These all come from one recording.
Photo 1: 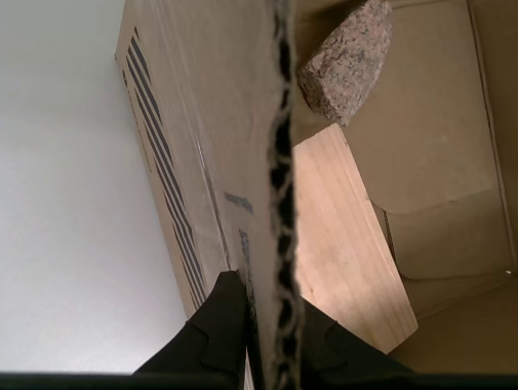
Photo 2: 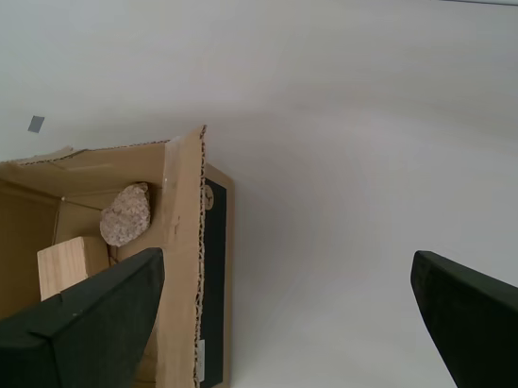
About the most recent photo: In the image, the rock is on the left.
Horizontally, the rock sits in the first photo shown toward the right.
